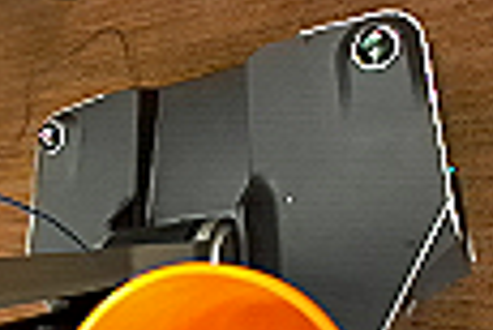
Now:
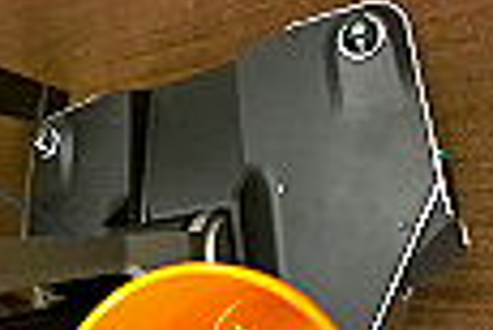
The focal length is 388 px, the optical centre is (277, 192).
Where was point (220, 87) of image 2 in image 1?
[230, 91]
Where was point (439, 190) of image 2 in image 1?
[448, 209]
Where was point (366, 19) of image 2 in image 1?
[381, 30]
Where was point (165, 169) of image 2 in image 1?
[171, 171]
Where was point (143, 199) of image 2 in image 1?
[149, 201]
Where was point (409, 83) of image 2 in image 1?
[422, 98]
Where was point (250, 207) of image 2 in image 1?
[256, 217]
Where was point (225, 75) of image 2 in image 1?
[235, 77]
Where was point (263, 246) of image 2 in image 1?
[268, 256]
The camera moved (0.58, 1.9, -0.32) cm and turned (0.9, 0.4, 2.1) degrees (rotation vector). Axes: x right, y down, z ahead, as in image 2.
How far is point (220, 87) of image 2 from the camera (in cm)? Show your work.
Match in image 1: (230, 91)
Lens distortion: small
Without the rotation = (230, 91) rotated by (-0.9, -0.4, -2.1) degrees = (224, 99)
Parallax in y = 99 − 87 = 12 px
Pixels from centre = 99 − 192 = -93 px
Depth = (focal length × move down − pixels from centre × move ahead) ÷ parallax = (388 × 1.9 − (-93) × (-0.32)) ÷ 12 = (737.2 − 29.76) ÷ 12 = 707.44 ÷ 12 = 59.0 cm
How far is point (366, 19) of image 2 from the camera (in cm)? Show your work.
Match in image 1: (381, 30)
Lens distortion: small
Without the rotation = (381, 30) rotated by (-0.9, -0.4, -2.1) degrees = (372, 34)
Parallax in y = 34 − 19 = 15 px
Pixels from centre = 34 − 192 = -158 px
Depth = (focal length × move down − pixels from centre × move ahead) ÷ parallax = (388 × 1.9 − (-158) × (-0.32)) ÷ 15 = (737.2 − 50.56) ÷ 15 = 686.64 ÷ 15 = 45.8 cm
